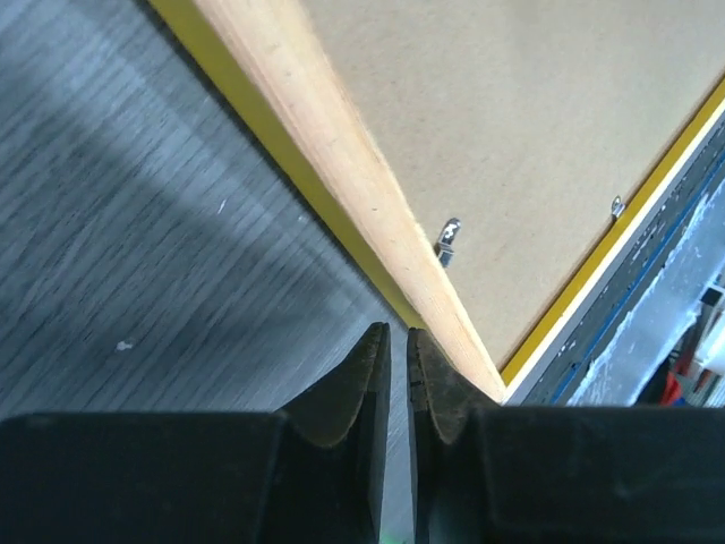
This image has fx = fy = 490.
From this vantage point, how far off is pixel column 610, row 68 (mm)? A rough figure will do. 182mm.
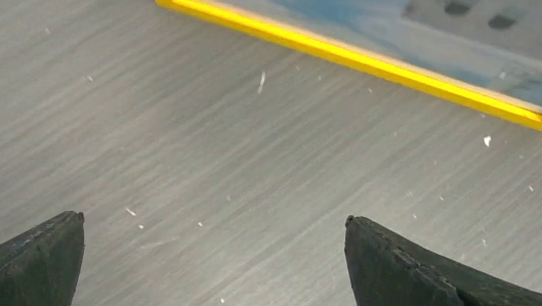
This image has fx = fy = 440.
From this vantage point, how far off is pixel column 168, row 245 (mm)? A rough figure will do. 406mm.
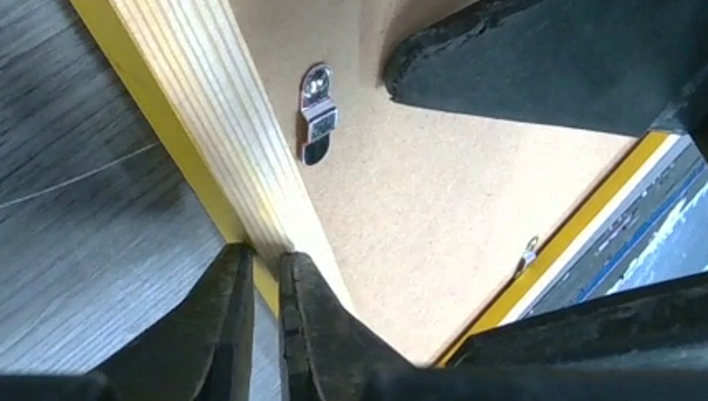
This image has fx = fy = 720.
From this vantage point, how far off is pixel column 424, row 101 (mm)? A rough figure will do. 160mm.
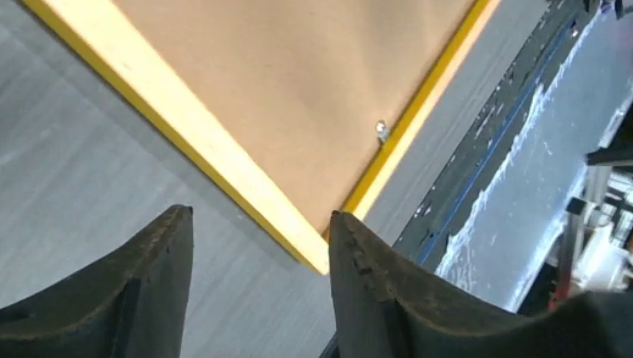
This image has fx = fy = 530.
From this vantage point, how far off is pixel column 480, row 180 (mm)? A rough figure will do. 523mm.
